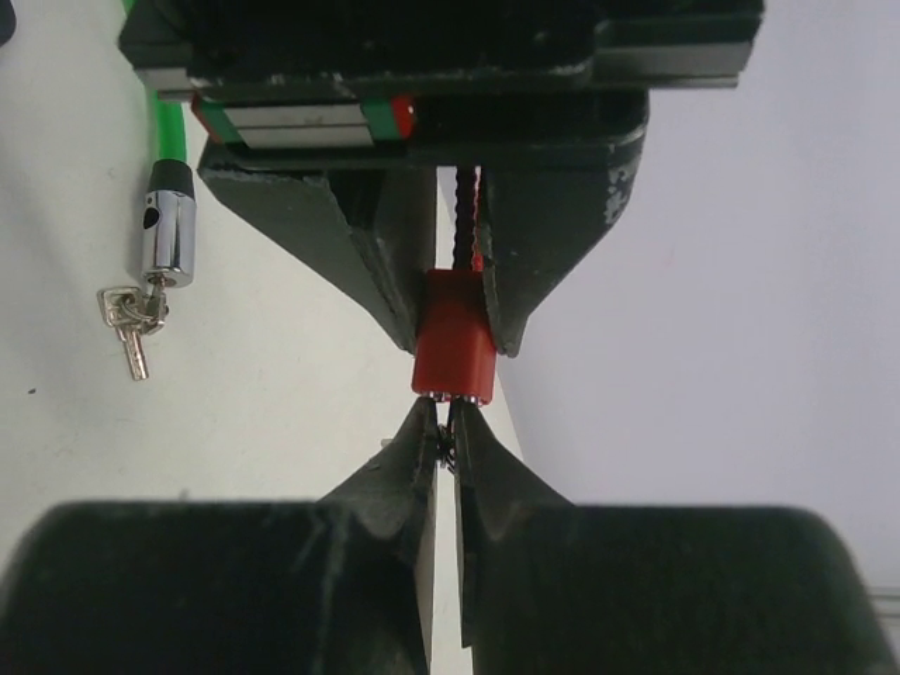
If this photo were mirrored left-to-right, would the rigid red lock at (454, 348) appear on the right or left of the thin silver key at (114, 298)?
Left.
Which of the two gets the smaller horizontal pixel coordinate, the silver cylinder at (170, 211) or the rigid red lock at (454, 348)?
The silver cylinder.
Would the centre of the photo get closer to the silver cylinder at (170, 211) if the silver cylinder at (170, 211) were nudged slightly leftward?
No.
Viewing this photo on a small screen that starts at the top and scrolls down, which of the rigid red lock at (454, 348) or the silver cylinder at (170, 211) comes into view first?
The silver cylinder.
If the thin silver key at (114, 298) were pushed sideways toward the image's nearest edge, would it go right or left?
Left.
